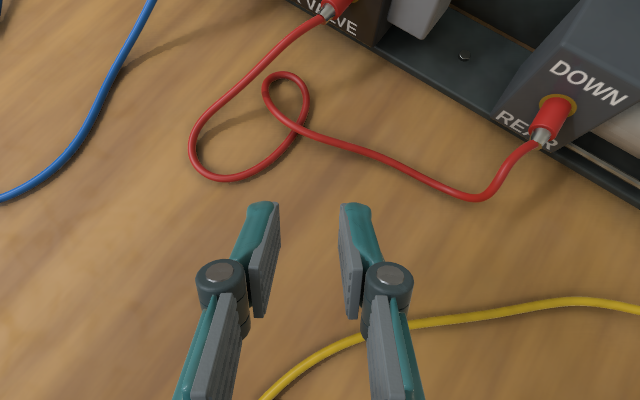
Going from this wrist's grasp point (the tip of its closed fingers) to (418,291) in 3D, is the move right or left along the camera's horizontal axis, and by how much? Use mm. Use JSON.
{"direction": "right", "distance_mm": 74}

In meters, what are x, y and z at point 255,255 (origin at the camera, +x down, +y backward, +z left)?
(0.019, -0.109, 0.022)

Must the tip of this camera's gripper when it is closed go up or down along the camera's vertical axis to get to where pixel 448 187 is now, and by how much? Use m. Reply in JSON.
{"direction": "up", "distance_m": 0.028}

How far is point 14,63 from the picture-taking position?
27.2 cm

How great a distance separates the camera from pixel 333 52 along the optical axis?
279 mm

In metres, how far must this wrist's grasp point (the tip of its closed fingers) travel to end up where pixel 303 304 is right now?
0.102

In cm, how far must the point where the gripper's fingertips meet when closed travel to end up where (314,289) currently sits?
10.0

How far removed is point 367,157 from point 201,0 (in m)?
0.210

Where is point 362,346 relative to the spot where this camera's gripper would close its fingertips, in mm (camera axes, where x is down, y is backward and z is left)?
(79, -80, -33)

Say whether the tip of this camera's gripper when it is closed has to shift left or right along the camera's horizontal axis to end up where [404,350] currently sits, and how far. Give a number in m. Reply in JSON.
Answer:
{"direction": "right", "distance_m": 0.025}

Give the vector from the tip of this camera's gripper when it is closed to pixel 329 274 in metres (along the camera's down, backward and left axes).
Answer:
(0.034, -0.093, -0.012)

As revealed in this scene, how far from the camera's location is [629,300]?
0.226m

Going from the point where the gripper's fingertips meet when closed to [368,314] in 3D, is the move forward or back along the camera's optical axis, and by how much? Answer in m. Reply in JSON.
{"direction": "back", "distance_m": 0.032}

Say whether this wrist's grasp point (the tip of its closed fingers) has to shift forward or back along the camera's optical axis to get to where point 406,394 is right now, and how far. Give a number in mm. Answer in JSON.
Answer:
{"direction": "back", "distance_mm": 64}

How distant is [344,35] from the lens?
28.3cm

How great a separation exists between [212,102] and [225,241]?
4.56 inches

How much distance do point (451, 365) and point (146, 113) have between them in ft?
0.960

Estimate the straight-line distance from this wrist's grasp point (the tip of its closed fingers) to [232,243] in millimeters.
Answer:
115

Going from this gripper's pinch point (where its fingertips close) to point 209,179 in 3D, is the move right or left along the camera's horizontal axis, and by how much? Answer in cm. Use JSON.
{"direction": "left", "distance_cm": 7.8}

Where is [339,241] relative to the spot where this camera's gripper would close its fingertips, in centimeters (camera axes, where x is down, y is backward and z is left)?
(0.0, -0.7, -1.3)
